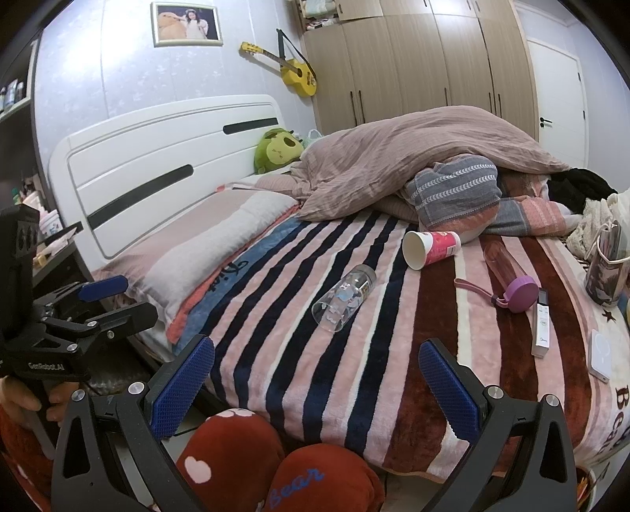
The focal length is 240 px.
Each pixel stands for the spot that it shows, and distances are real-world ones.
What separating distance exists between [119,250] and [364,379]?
87.6cm

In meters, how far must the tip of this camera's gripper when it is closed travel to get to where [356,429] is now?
0.24

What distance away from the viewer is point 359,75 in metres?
1.64

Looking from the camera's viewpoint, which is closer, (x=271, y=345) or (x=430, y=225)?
(x=271, y=345)

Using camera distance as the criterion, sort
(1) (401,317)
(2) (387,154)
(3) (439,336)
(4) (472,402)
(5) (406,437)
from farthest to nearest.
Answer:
1. (2) (387,154)
2. (1) (401,317)
3. (3) (439,336)
4. (5) (406,437)
5. (4) (472,402)

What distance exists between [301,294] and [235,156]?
0.99 meters

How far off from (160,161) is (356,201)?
31.13 inches

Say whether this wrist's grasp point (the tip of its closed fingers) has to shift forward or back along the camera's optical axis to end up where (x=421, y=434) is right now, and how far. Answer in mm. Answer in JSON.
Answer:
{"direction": "forward", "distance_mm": 109}

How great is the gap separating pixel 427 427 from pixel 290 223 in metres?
0.71

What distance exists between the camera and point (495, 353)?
27.5 cm

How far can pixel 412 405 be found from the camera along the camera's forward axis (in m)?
0.27

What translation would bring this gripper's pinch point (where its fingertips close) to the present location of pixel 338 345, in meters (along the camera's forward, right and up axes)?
(0.245, 0.037, -0.088)

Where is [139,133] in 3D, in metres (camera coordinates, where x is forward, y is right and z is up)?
(0.658, -0.691, 0.532)

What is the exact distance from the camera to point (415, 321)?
372 millimetres

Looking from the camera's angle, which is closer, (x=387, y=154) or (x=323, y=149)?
(x=387, y=154)

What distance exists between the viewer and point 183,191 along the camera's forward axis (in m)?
0.90

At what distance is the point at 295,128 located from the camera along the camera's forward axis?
5.932 feet

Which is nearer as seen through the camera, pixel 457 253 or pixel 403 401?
pixel 403 401

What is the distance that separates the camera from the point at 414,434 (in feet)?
0.79

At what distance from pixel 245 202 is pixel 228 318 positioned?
1.631 feet

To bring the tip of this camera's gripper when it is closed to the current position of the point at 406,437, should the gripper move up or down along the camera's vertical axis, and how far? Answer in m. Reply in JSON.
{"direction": "down", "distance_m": 0.186}

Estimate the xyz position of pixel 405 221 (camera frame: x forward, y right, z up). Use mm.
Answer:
(714, 287, 147)

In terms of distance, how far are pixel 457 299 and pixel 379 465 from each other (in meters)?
0.31

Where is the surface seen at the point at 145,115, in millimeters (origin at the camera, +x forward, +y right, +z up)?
(659, -688, 622)

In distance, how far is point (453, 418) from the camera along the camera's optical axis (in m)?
0.07

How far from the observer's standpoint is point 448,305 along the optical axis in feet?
1.24

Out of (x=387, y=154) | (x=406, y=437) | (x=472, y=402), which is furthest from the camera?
(x=387, y=154)
